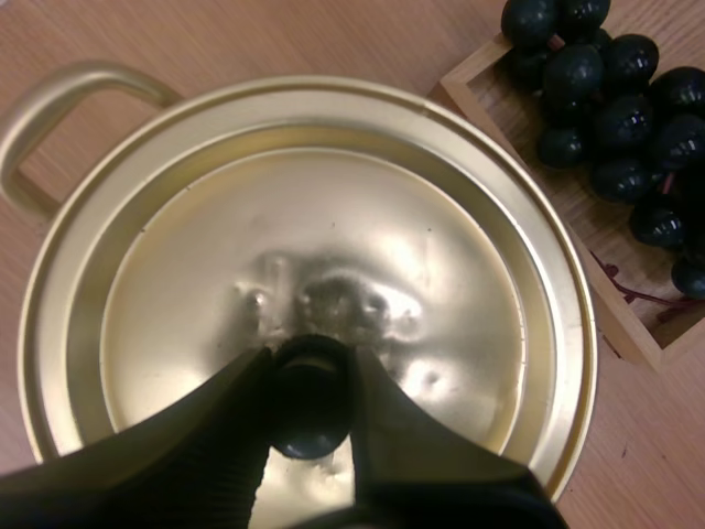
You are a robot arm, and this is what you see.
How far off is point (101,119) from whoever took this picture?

192 mm

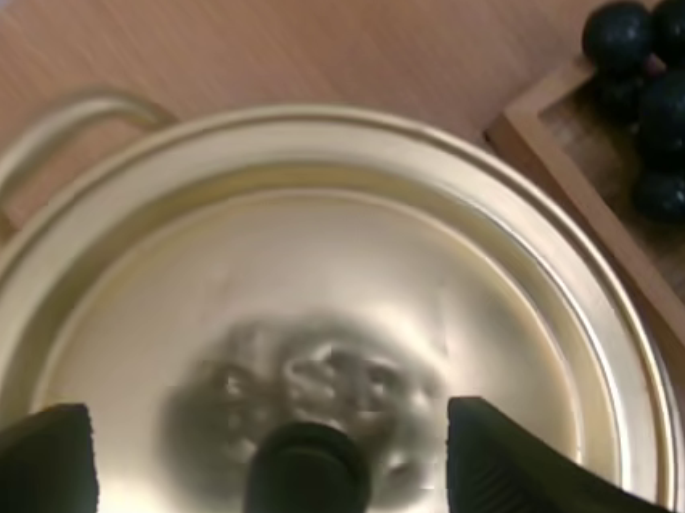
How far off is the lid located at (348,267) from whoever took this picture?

148 mm

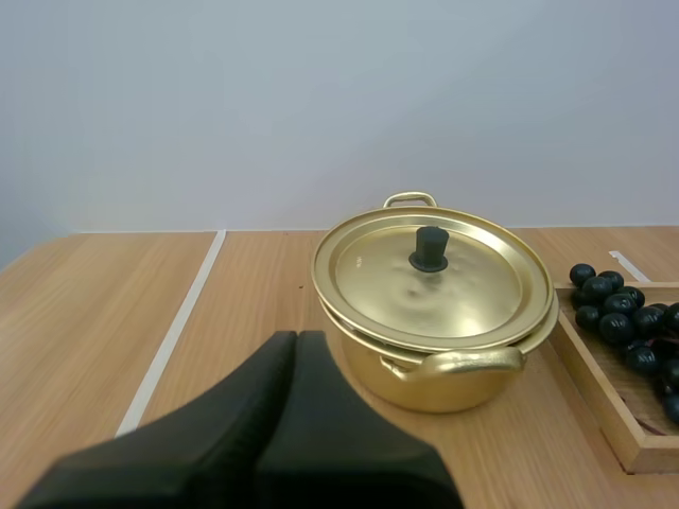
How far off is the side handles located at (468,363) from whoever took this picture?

201 mm

